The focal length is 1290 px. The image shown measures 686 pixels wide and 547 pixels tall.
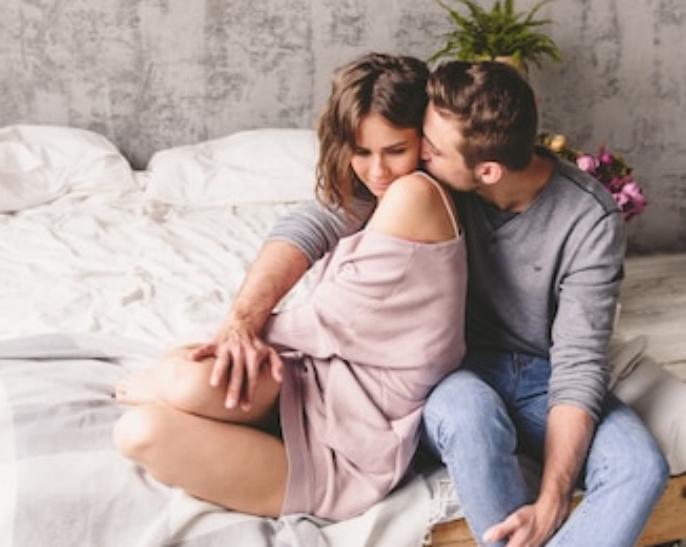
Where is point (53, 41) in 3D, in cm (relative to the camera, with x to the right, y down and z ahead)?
(-81, -65, 354)

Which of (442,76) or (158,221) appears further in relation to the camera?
(158,221)

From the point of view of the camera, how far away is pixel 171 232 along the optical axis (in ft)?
10.4

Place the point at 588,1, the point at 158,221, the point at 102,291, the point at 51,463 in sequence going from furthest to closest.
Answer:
the point at 588,1 → the point at 158,221 → the point at 102,291 → the point at 51,463

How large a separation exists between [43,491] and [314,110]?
2.13 m

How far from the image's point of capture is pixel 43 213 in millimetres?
3276

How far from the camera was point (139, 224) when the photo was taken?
323cm

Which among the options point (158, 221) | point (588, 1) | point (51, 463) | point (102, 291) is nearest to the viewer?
point (51, 463)

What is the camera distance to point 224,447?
201 centimetres

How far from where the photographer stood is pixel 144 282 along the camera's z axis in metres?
2.76

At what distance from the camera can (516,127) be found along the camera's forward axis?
6.60ft

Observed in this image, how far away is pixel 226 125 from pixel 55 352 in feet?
5.30

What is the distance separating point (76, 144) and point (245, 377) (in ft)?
5.36

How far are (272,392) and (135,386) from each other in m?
0.23

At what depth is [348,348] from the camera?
6.83 ft

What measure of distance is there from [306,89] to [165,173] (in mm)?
608

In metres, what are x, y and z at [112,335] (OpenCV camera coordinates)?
(-0.45, 0.12, 2.46)

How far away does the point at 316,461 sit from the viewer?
2075 mm

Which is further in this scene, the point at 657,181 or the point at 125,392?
the point at 657,181

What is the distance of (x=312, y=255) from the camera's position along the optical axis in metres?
2.24

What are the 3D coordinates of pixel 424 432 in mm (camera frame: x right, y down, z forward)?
(132, 262, 2136)

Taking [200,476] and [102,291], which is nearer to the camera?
[200,476]

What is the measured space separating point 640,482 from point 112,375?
0.91m
